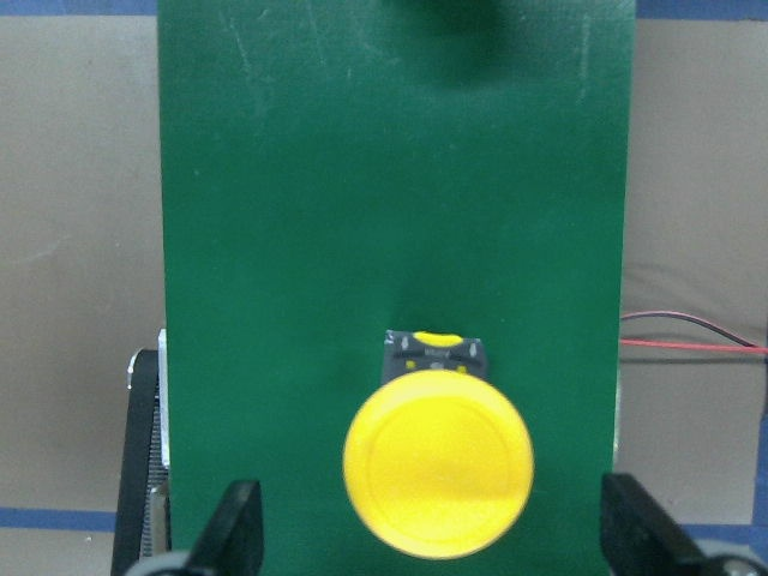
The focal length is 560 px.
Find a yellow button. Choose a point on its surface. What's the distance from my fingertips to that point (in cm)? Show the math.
Where the fingertips would meet: pixel (427, 489), depth ≈ 16.0 cm
Yellow button: pixel (439, 466), depth ≈ 14.0 cm
Ahead = object depth - fingertip depth = 14.0 - 16.0 = -2.0 cm
Right of the fingertips ≈ 0.2 cm
Down from the fingertips ≈ -1.3 cm
Total distance = √(ahead² + right² + down²) = √((-2.0)² + 0.2² + (-1.3)²) = 2.4 cm
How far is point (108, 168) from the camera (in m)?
0.252
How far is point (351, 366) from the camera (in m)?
0.183
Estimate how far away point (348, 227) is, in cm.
17.9
